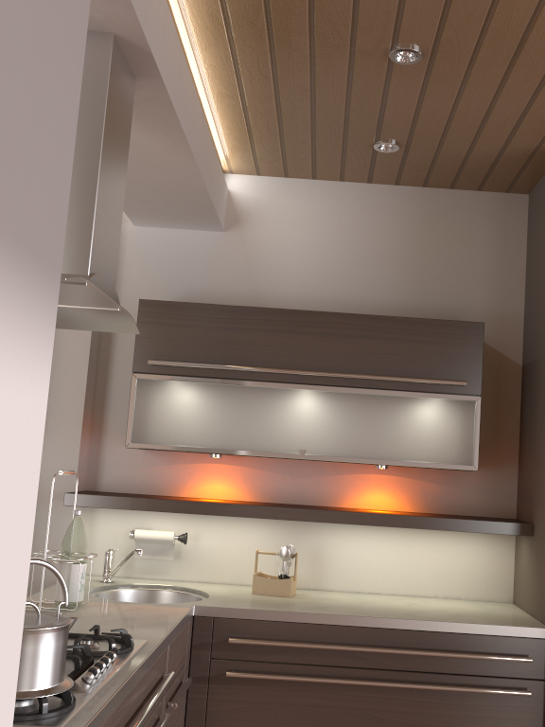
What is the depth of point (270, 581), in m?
3.338
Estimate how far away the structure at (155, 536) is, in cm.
352.7
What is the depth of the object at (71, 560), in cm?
280.8
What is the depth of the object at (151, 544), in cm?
349.7
